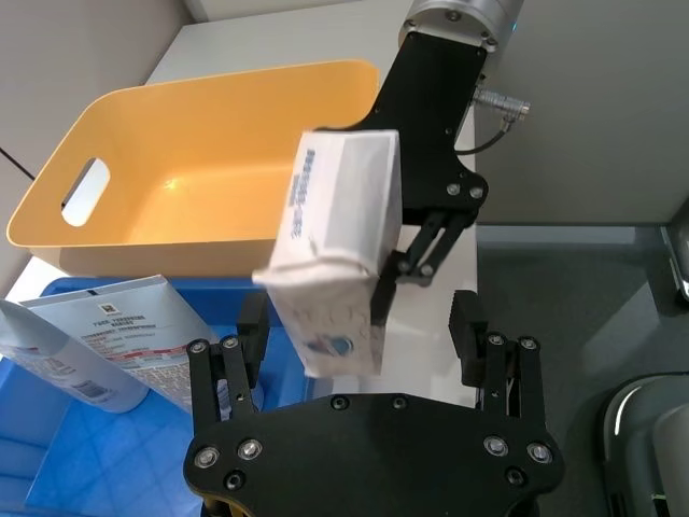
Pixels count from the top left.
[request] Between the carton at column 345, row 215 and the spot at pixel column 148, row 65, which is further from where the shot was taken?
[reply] the spot at pixel column 148, row 65
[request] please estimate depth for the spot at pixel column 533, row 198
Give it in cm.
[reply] roughly 106.4 centimetres
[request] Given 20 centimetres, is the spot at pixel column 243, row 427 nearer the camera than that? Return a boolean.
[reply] true
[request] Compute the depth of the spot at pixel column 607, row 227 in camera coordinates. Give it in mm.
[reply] roughly 1146 millimetres
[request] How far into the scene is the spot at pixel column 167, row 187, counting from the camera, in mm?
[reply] roughly 478 millimetres
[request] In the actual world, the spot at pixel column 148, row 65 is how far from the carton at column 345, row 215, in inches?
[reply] roughly 26.7 inches
